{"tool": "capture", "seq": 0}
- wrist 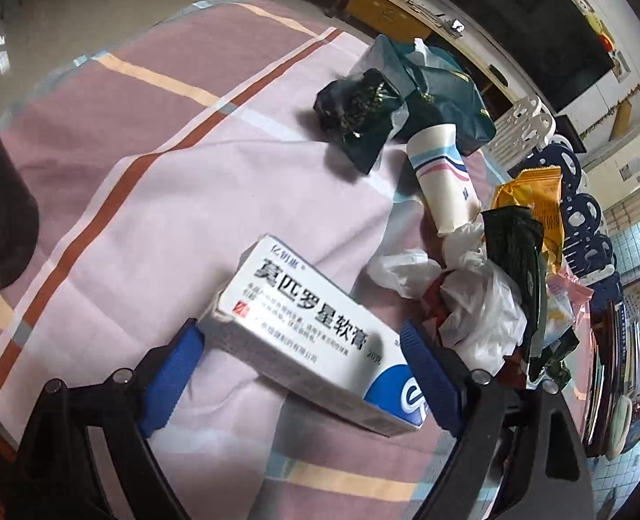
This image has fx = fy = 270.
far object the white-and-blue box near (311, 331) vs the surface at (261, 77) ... surface at (261, 77)
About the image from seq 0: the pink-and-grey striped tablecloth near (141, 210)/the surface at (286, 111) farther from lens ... surface at (286, 111)
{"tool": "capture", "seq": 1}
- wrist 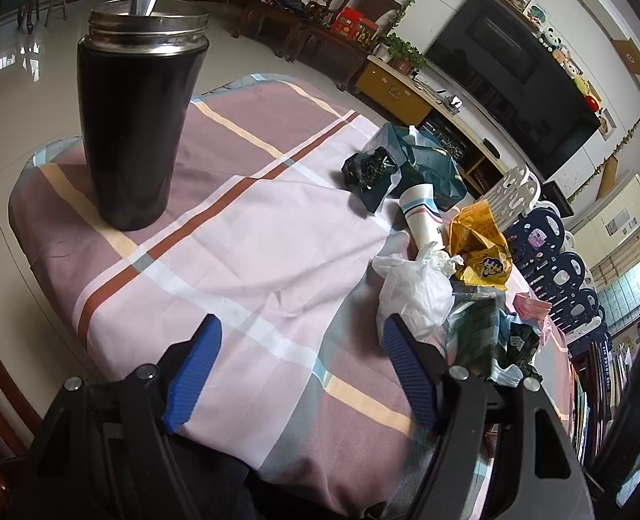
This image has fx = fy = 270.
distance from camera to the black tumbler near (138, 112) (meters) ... 0.098
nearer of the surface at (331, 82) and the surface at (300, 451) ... surface at (300, 451)
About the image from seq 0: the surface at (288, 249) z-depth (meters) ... 0.114
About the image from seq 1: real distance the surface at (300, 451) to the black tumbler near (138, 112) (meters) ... 0.211
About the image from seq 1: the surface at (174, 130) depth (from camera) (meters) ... 0.132
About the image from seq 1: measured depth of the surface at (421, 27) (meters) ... 1.636
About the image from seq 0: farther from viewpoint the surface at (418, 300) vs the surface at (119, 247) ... surface at (418, 300)
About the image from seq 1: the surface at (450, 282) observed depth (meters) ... 0.302
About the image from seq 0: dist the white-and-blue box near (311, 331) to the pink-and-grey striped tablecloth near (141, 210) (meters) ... 0.105
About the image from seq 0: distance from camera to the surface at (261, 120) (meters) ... 0.178
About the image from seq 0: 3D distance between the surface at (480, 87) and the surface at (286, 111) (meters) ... 2.189
